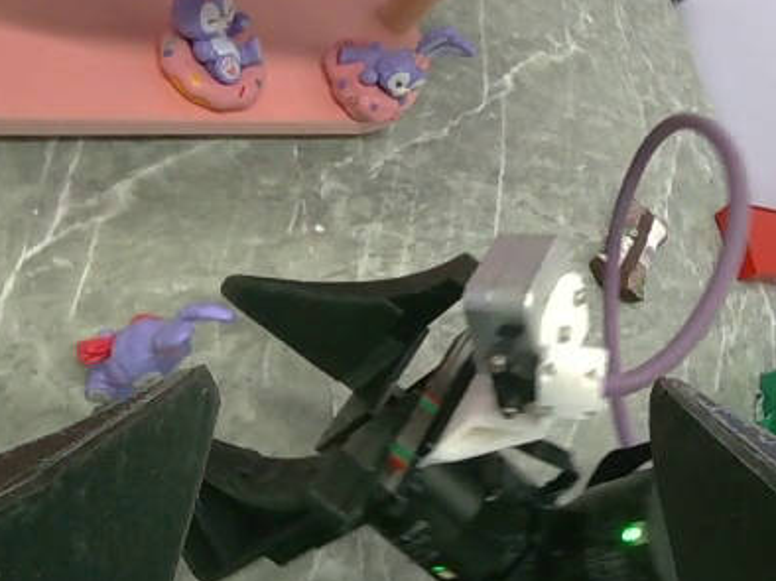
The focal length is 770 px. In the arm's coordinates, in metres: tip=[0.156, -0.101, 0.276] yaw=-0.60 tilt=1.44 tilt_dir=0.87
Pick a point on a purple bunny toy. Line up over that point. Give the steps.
Purple bunny toy: at (398, 71)
Spot straight below the gripper: (53, 577)
Offset right in the image ≈ 0.101 m
Offset up in the image ≈ 0.303 m
Image right, in the arm's axes = (cos(yaw), sin(yaw)) = (cos(-0.60), sin(-0.60)) = (0.825, -0.565)
Image up, in the arm's axes = (-sin(yaw), cos(yaw)) = (0.565, 0.825)
Move = offset right × image right + offset up × image up = 0.101 × (0.825, -0.565) + 0.303 × (0.565, 0.825) = (0.255, 0.193) m
Goal = tip + move = (0.156, -0.101) + (0.255, 0.193) = (0.411, 0.092) m
Length of the move = √(0.255² + 0.193²) = 0.320 m
Lined up before the move (within 0.02 m)? 0.320 ≥ 0.02, so no
